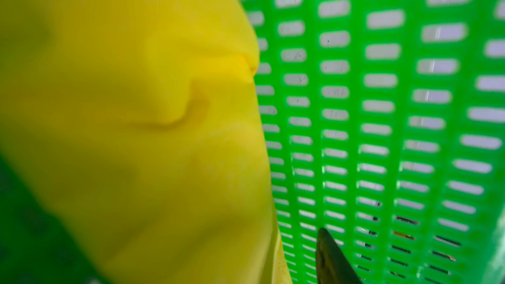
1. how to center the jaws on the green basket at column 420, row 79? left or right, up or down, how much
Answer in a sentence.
The sideways and vertical offset from the gripper's axis to the green basket at column 420, row 79 is 1.6 inches to the right and 2.7 inches up.
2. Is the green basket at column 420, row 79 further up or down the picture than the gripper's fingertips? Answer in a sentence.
The green basket at column 420, row 79 is further up in the picture.
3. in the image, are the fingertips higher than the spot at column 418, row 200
No.
